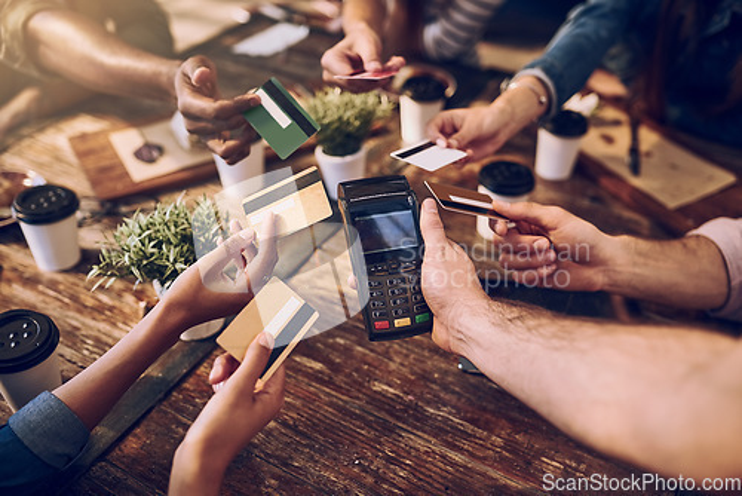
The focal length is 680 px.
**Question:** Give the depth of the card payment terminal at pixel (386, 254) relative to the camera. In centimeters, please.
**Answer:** 70.4 centimeters

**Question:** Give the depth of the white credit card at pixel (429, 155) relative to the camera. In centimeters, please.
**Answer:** 80.1 centimeters

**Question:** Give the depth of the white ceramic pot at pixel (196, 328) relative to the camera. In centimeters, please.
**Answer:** 71.5 centimeters

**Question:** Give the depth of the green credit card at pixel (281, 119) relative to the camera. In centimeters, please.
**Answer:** 77.6 centimeters

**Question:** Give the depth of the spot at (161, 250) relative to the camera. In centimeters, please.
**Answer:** 69.8 centimeters

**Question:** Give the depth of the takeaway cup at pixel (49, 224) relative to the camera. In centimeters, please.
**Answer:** 77.0 centimeters

